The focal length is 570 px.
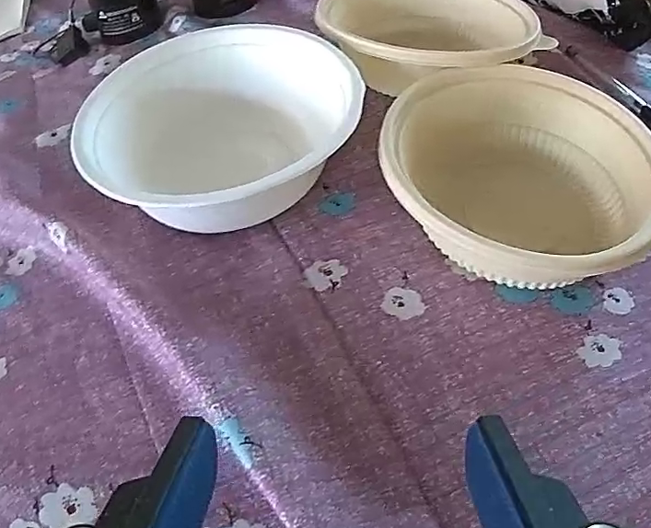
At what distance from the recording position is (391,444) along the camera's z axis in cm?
21.2

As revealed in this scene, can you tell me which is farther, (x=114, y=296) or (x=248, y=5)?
(x=248, y=5)

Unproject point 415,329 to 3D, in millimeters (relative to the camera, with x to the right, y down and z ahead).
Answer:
(40, 29, 247)

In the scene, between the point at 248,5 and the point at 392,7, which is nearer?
the point at 392,7

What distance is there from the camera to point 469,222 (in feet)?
0.937

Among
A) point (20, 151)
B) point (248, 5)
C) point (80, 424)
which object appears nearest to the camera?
point (80, 424)

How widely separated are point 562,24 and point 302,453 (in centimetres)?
40.2

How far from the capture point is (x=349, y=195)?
30.2 cm

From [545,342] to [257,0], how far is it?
380mm

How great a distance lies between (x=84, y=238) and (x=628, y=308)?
0.904 feet

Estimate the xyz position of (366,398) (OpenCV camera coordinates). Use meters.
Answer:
(0.016, 0.055, 0.225)

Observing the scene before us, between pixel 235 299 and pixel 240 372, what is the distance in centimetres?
4.6

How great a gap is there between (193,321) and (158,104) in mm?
143

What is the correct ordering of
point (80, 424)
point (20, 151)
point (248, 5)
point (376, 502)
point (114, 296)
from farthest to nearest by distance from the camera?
point (248, 5) → point (20, 151) → point (114, 296) → point (80, 424) → point (376, 502)

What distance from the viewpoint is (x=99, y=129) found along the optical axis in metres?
0.282

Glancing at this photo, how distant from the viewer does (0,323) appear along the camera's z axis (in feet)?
0.854

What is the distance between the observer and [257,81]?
327 millimetres

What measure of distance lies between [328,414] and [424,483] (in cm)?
4.8

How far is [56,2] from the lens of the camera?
1.681 feet

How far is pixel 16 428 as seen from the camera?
223 millimetres

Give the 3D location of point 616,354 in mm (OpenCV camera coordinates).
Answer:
(132, 41, 231)

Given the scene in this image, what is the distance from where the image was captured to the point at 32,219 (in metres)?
0.287

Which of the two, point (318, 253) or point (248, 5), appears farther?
point (248, 5)
